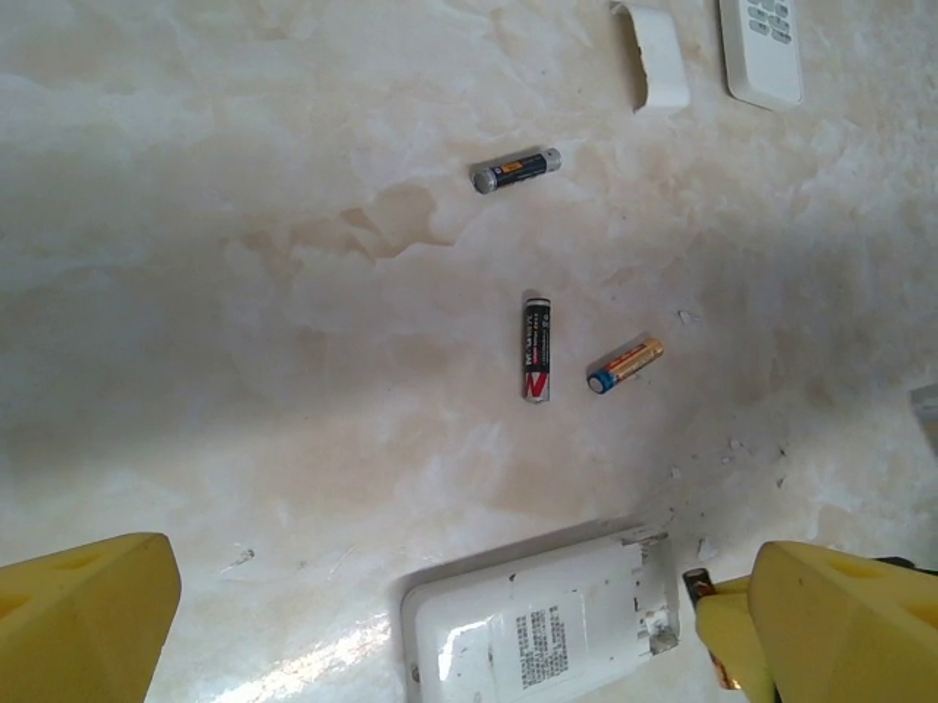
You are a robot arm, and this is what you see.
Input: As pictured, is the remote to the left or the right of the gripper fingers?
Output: right
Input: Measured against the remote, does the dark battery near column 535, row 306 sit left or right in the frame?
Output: left
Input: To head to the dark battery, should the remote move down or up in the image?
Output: down
